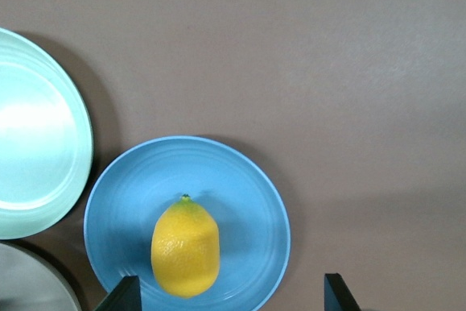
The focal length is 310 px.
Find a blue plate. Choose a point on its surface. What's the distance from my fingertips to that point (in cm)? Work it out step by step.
Where the fingertips would meet: at (233, 278), depth ~ 16.4 cm
Blue plate: at (245, 200), depth ~ 29.6 cm
Forward = object depth - fingertip depth = 29.6 - 16.4 = 13.2 cm
Right of the fingertips ~ 0.2 cm
Down from the fingertips ~ -2.6 cm
Straight-line distance = sqrt(forward**2 + right**2 + down**2) = sqrt(13.2**2 + 0.2**2 + (-2.6)**2) = 13.5 cm
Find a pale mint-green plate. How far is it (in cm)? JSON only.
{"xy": [26, 148], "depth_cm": 29.3}
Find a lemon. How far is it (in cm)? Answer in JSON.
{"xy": [185, 248], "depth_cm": 25.0}
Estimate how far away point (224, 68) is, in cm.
28.8
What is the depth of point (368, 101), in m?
0.288
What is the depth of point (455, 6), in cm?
27.2
